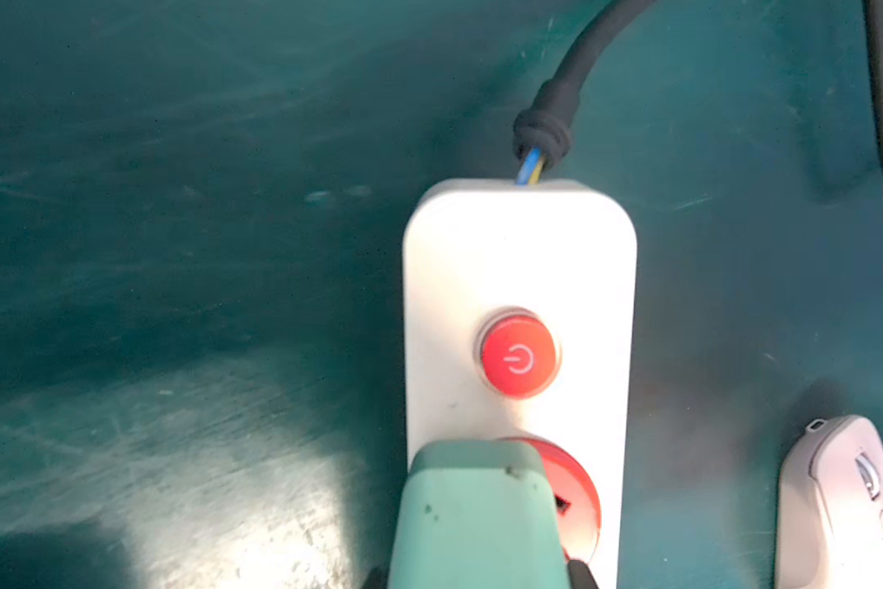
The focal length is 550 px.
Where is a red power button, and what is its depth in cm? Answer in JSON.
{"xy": [520, 346], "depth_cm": 10.3}
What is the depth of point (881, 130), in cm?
22.5
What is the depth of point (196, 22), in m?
0.101
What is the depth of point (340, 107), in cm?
11.8
